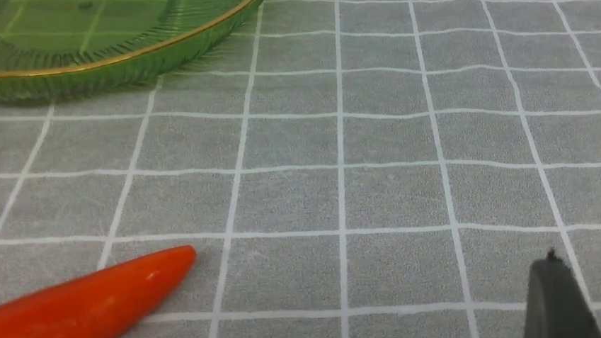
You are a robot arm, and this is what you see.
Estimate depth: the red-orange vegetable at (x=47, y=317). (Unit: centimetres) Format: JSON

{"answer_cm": 22.3}

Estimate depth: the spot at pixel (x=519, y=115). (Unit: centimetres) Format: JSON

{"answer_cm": 32.0}

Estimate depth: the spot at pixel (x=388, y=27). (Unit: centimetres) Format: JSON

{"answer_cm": 38.3}

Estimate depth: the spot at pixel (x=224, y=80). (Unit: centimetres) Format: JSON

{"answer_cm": 35.2}

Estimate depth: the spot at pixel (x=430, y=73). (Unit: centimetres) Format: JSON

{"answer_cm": 34.9}

